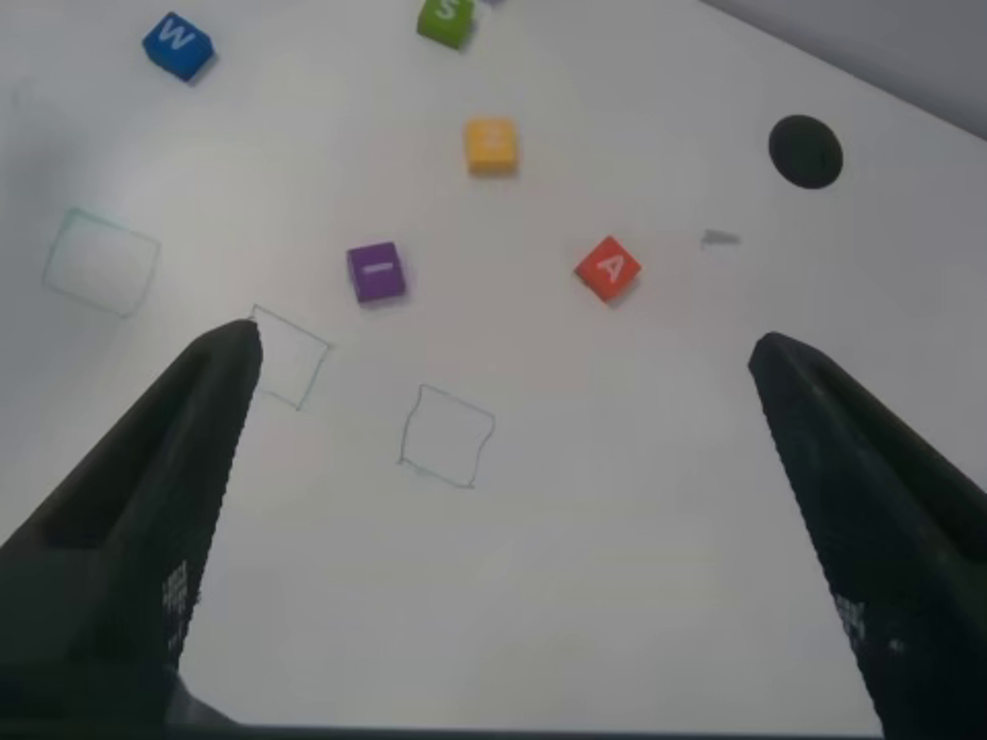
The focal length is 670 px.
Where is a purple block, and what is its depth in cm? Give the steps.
Pixel: (373, 260)
Endpoints: (371, 245), (382, 300)
Size in pixels = sqrt((382 - 371)^2 + (300 - 245)^2) = 56 px
True size: about 3.4 cm
Distance from the camera = focal length * true size / size in pixels = 670 * 3.4 / 56 = 40.7 cm
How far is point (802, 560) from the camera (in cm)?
42.3
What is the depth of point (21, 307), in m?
0.381
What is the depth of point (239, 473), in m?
0.382
